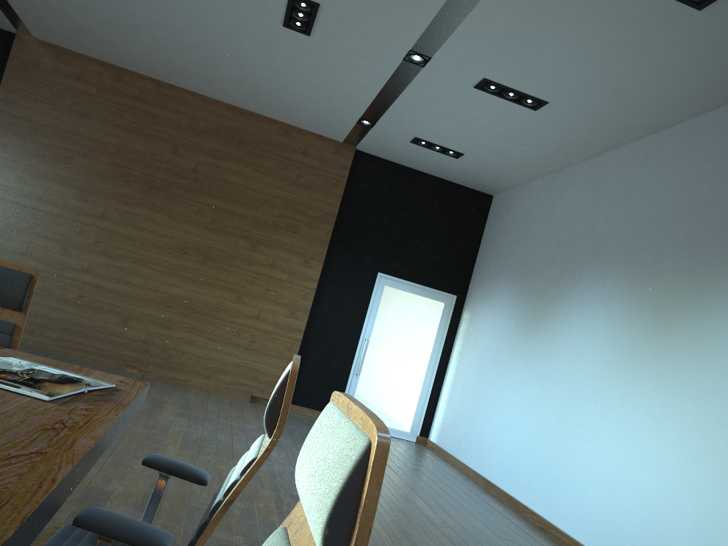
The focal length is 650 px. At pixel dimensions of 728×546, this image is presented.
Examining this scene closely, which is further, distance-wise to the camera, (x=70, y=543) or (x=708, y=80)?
(x=708, y=80)

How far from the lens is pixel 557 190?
7512 mm

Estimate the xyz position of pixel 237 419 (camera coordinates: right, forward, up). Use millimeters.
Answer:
(-1376, 7022, -1600)

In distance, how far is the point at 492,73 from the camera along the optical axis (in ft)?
18.7

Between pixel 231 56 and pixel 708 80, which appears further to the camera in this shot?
pixel 231 56

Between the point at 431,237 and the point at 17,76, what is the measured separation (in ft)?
18.6

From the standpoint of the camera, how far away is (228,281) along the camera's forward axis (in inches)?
337

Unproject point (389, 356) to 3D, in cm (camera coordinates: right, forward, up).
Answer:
(36, 911, -117)

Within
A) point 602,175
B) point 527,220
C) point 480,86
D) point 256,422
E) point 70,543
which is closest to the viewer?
point 70,543

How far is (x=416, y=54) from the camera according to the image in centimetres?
574

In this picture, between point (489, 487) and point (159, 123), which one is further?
point (159, 123)

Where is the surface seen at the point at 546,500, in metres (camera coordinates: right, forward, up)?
(1.66, 5.83, -2.07)

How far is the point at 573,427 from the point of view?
577cm

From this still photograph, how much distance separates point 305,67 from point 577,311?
143 inches

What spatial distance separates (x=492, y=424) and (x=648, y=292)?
2683 millimetres

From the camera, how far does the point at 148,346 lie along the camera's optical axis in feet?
27.3

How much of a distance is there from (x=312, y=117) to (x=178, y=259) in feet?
8.21

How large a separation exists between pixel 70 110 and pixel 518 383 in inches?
251

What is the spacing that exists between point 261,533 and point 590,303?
3859 mm

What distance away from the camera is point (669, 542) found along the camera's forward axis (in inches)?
168

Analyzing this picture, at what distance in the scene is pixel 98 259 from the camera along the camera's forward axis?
325 inches

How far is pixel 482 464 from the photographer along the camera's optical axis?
7282mm

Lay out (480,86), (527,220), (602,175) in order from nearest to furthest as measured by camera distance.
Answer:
(480,86) < (602,175) < (527,220)
